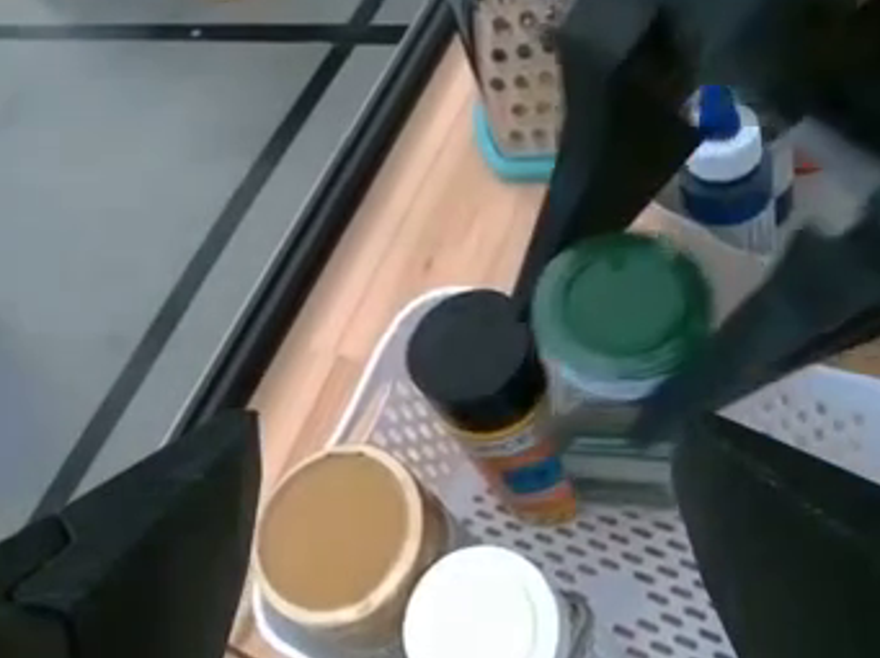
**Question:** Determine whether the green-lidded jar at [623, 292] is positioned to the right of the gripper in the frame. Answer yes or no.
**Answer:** Yes.

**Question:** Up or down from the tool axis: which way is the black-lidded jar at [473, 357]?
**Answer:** In gripper coordinates, pointing straight at the black-lidded jar at [473, 357] requires the gripper to move down.

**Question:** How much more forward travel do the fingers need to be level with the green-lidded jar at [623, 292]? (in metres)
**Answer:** The forward distance from the fingertips along the gripper's pointing direction to the green-lidded jar at [623, 292] is 0.106 metres.

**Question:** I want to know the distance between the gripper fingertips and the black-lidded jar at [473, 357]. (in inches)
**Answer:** Straight-line range from the fingertips to the black-lidded jar at [473, 357]: 6.6 inches.

